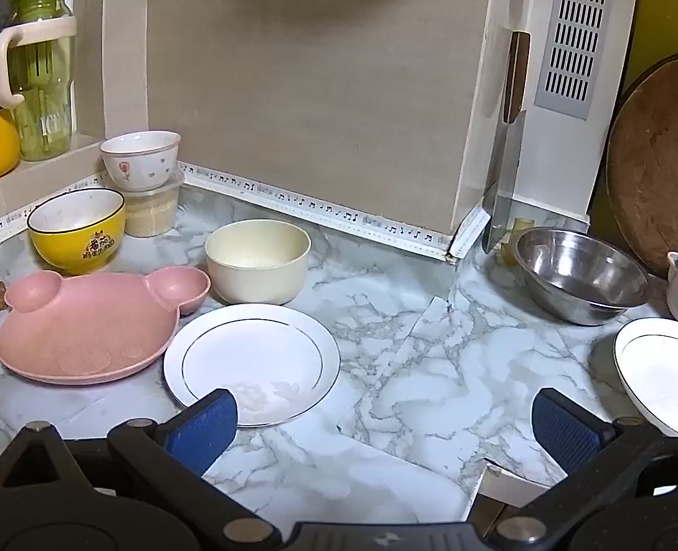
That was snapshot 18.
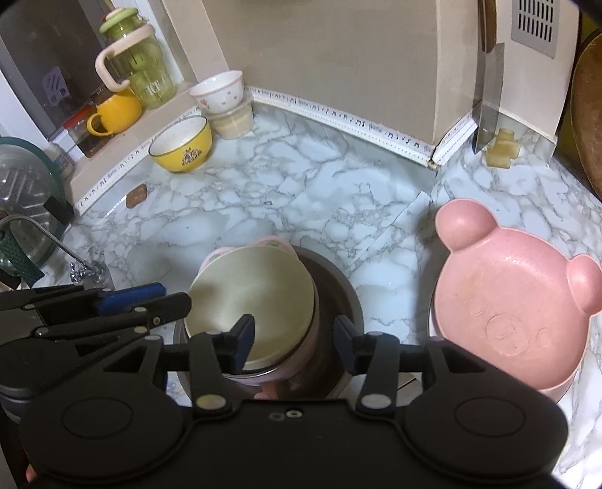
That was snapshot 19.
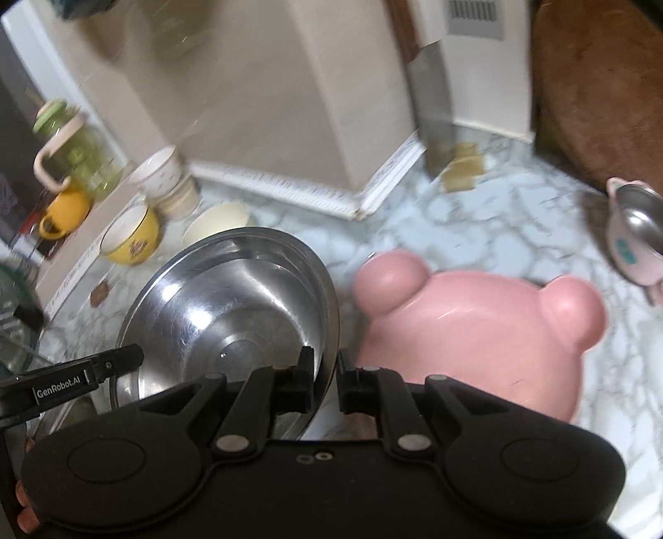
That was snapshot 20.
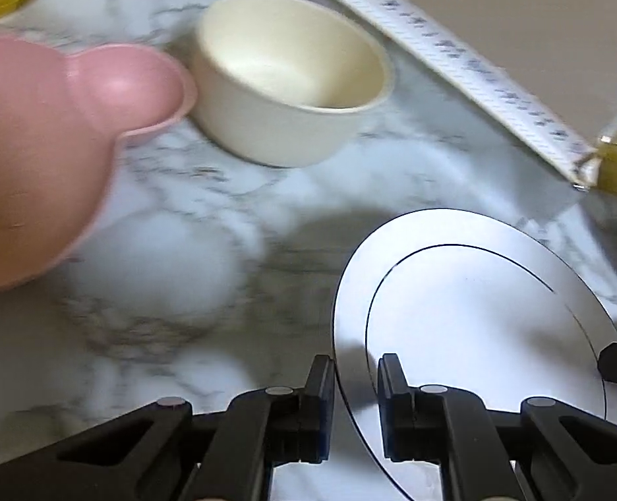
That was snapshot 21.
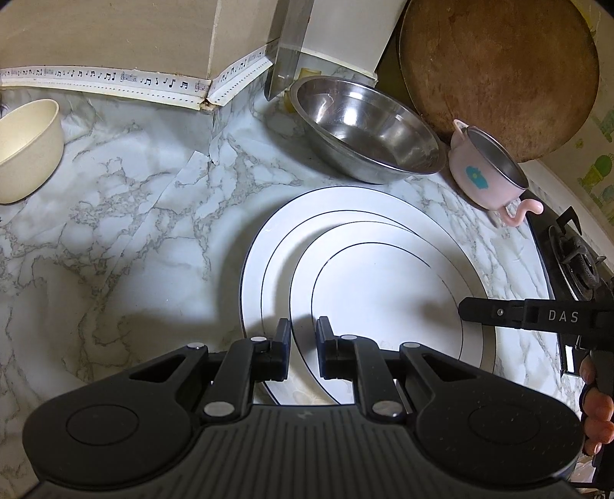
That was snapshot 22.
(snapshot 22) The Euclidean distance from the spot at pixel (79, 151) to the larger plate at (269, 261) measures 24.3 cm.
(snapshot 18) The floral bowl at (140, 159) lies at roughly 52.8 cm from the camera.
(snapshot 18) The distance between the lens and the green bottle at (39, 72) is 46.6 cm.
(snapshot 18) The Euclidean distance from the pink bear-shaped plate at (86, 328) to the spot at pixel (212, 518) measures 43.0 cm.
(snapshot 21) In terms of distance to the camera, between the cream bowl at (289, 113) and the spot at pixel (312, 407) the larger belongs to the cream bowl at (289, 113).
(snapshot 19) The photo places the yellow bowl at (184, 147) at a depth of 43.7 cm.
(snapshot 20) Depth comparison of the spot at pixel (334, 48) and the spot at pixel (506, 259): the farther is the spot at pixel (506, 259).
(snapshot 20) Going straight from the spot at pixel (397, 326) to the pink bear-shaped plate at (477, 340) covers 7.4 cm.
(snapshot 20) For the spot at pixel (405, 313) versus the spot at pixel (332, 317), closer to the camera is the spot at pixel (332, 317).
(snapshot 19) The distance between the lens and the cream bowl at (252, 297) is 25.8 cm.
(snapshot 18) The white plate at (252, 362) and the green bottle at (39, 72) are 46.1 cm apart.
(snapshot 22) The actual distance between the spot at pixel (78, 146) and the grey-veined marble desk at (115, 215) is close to 12.5 cm.
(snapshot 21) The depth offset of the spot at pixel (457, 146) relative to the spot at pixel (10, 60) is 11.1 cm.
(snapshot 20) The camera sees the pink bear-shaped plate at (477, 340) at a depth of 24.5 cm.
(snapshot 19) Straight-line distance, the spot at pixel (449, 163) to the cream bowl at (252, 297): 31.8 cm.
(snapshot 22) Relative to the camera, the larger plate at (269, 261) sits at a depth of 17.7 cm.
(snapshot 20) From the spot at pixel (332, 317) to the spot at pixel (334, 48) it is 23.3 cm.
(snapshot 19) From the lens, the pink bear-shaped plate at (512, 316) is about 22.1 cm away.
